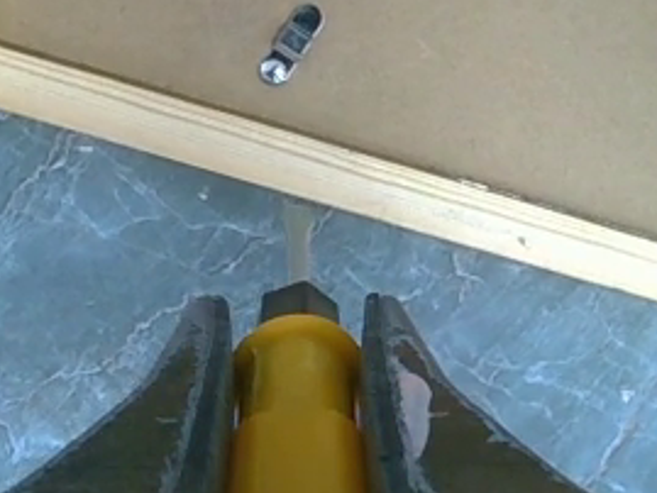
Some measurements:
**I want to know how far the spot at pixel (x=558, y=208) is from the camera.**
29.1 cm

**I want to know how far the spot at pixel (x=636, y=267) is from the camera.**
29.4 cm

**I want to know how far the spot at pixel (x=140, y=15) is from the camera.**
27.4 cm

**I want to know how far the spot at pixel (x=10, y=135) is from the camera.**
28.1 cm

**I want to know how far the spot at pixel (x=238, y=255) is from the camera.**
29.1 cm

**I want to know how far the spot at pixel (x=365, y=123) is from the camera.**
28.3 cm

